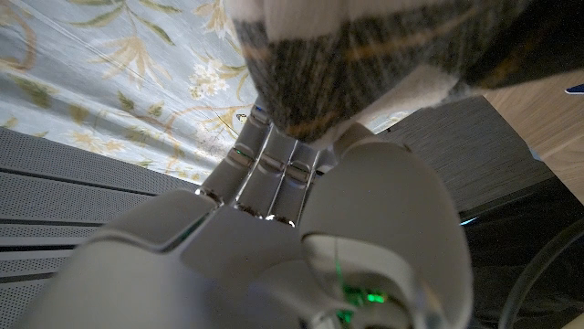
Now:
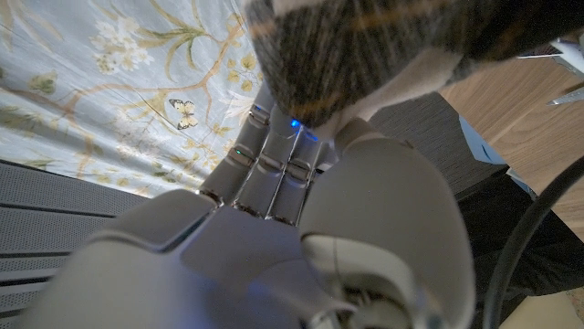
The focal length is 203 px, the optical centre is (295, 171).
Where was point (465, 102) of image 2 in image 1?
[517, 115]
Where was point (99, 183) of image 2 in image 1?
[179, 177]
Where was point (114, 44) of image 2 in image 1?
[203, 78]
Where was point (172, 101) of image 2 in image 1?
[238, 116]
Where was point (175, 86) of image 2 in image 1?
[242, 104]
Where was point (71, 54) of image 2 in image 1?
[175, 88]
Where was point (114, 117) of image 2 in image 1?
[196, 129]
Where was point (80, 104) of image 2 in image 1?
[175, 122]
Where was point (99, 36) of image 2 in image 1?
[195, 74]
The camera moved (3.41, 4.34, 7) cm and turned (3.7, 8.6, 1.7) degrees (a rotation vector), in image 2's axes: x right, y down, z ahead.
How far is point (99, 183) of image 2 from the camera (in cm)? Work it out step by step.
In image 1: (179, 177)
Lens distortion: small
Without the rotation = (179, 177) rotated by (-3.7, -8.6, -1.7) degrees = (134, 196)
Parallax in x = 134 - 99 = 35 px
Pixels from centre = 134 - 295 = -161 px
Depth = (focal length · move right - pixels from centre · move ahead) / parallax = (203 · 3.41 - (-161) · 7) / 35 = (692.23 - (-1127)) / 35 = 1819.23 / 35 = 52.0 cm
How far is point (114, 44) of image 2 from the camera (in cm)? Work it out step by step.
In image 1: (203, 78)
Lens distortion: small, but non-square pixels can throw off triangulation
Estimated depth ≈ 32.1 cm
